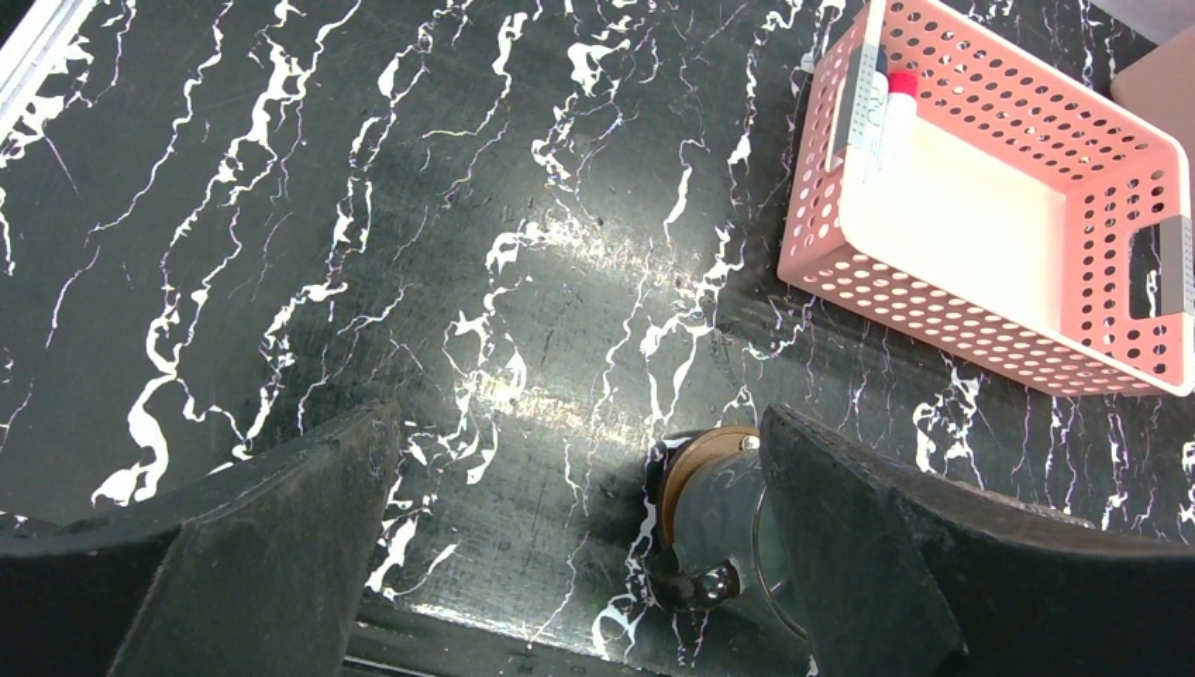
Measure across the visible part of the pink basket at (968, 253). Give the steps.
Physical span ≈ 21.6 cm
Opposite edges: (952, 352), (1068, 79)
Span in the image = √((1068 - 952)² + (352 - 79)²) = 297 px
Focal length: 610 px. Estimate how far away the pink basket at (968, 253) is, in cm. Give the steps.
Depth = focal length · physical span / span in the image = 610 · 21.6 / 297 = 44.4 cm
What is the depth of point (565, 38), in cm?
41.1
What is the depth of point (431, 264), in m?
0.351
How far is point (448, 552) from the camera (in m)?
0.322
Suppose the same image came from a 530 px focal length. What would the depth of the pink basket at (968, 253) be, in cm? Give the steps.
Depth = focal length · physical span / span in the image = 530 · 21.6 / 297 = 38.5 cm
